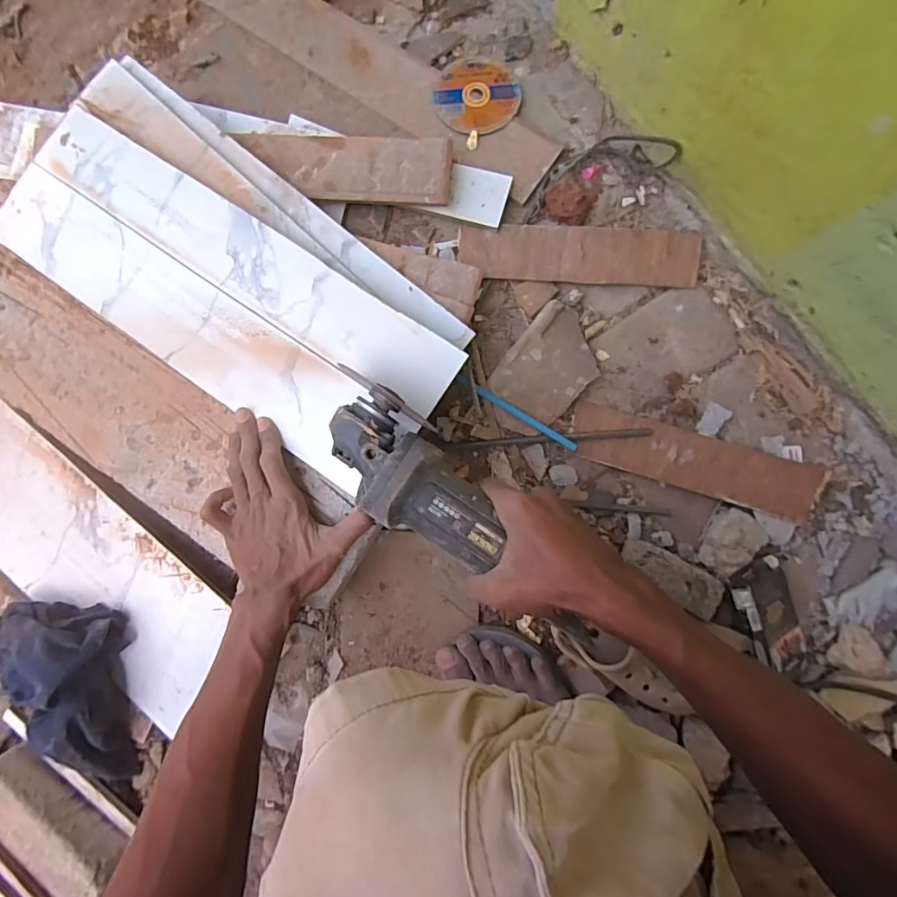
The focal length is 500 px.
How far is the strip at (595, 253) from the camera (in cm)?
56.4
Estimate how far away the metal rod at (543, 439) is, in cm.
55.5
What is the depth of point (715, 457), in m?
0.527
